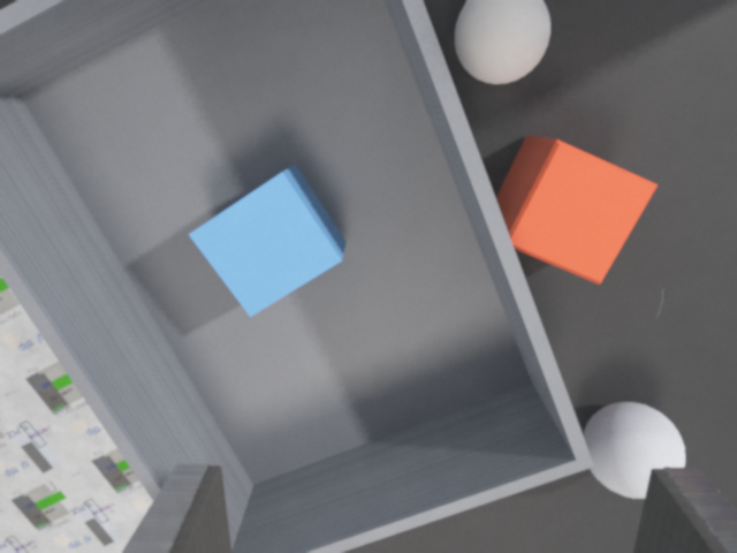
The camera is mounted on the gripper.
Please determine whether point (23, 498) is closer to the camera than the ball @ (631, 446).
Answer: No.
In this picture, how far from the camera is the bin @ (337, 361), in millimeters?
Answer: Roughly 254mm from the viewpoint.
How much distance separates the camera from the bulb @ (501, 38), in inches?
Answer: 7.2in or so.
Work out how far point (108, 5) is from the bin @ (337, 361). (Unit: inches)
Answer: Estimated: 6.7in.
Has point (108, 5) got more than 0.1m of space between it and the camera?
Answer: Yes.
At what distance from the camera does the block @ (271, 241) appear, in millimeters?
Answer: Depth: 205mm.
